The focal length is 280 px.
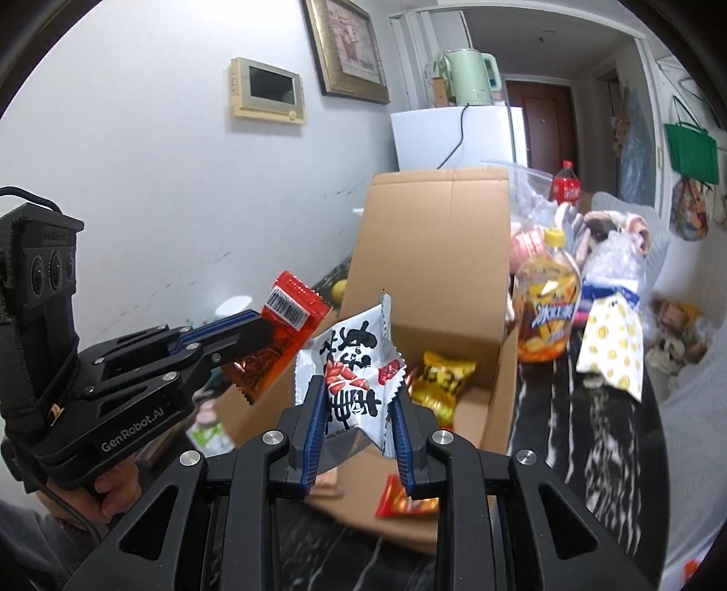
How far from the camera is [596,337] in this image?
317 mm

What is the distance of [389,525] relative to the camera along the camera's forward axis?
22.4cm

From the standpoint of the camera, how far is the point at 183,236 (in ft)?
1.330

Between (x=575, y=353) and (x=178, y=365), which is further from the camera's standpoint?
(x=575, y=353)

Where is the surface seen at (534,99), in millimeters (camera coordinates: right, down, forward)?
(2221, -2639, 2219)

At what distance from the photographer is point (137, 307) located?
344 mm

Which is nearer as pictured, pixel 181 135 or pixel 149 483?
pixel 149 483

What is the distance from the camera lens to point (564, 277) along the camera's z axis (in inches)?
11.37

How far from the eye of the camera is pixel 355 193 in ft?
2.905

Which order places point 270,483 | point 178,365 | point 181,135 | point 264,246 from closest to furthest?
point 270,483 → point 178,365 → point 181,135 → point 264,246

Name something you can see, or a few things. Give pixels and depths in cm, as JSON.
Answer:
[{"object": "white peanut bag", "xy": [352, 363], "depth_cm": 11.8}, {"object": "cardboard box", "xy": [435, 254], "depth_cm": 35.9}]

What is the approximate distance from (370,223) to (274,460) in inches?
15.48

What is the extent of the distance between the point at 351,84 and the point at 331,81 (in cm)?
12.6

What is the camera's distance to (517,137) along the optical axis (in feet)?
2.419

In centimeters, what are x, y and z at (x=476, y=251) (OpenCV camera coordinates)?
(15.4, -7.6, 33.3)

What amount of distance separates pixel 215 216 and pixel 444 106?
1012mm

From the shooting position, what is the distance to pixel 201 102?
0.357 meters

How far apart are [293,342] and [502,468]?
0.414 feet
